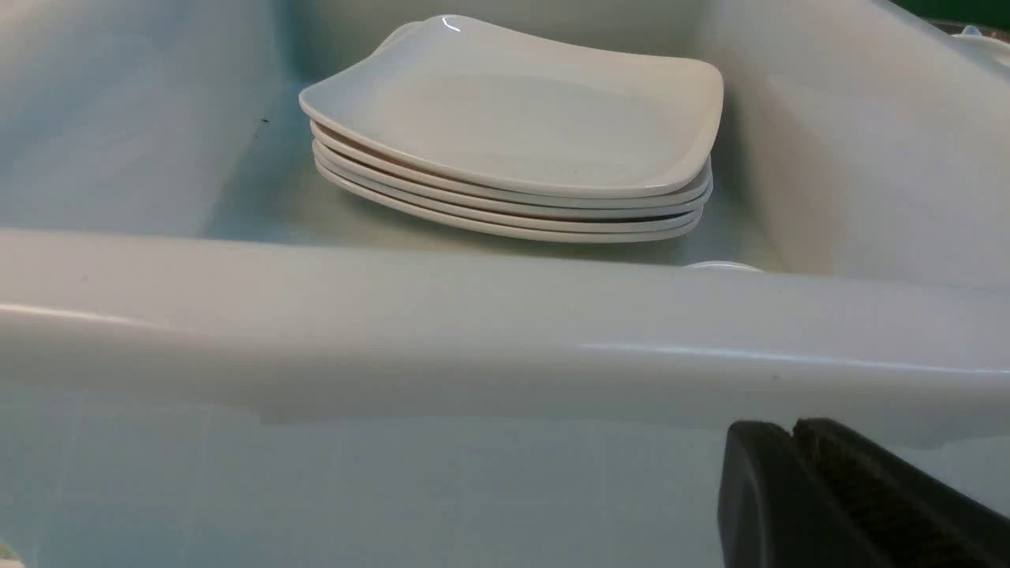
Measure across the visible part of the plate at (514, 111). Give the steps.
Actual span: about 23.8 cm
Edge pixels: (336, 75), (711, 145)
Span in pixels = sqrt((711 - 336)^2 + (145 - 75)^2) = 381 px
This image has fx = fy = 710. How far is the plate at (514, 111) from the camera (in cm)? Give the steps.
Distance from the camera = focal length * actual span / span in pixels = 710 * 23.8 / 381 = 44.4 cm
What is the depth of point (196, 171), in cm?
40.6
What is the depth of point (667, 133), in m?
0.45
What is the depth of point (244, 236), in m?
0.41
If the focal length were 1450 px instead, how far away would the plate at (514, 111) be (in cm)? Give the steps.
Distance from the camera = focal length * actual span / span in pixels = 1450 * 23.8 / 381 = 90.6 cm
